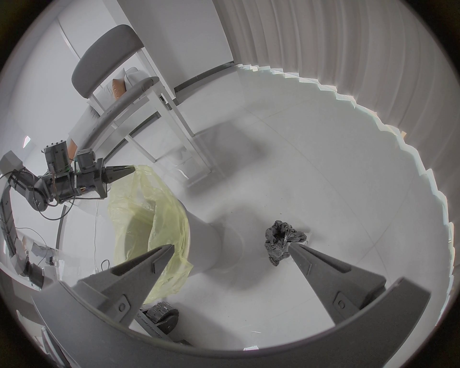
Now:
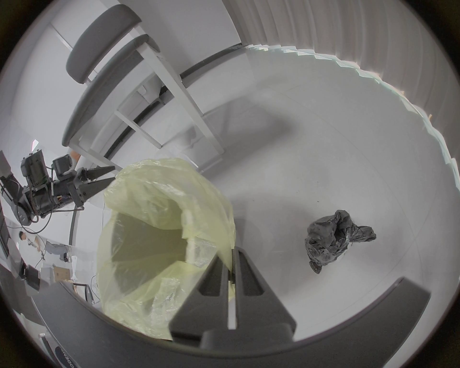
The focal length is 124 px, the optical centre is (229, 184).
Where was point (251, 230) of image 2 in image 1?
[229, 234]
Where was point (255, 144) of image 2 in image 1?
[235, 166]
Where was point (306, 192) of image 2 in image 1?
[272, 206]
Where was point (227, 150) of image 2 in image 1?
[213, 170]
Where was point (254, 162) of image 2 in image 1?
[234, 181]
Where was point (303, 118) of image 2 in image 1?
[277, 144]
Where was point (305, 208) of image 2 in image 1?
[270, 218]
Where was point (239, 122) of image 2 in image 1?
[224, 145]
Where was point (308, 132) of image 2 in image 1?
[279, 157]
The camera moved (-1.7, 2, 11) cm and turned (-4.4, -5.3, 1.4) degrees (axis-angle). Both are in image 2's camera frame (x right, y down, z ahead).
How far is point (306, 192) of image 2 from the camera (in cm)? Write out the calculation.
Match in image 1: (272, 206)
Lens distortion: too large to triangulate
Depth by eye: about 30.3 cm
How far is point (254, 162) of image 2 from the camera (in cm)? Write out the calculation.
Match in image 1: (234, 181)
Lens distortion: small
Without the rotation = (234, 181) rotated by (4.4, 5.3, -1.4) degrees = (245, 171)
Shift in x = 245 - 254 = -9 px, too small to triangulate
Depth by eye: about 40.5 cm
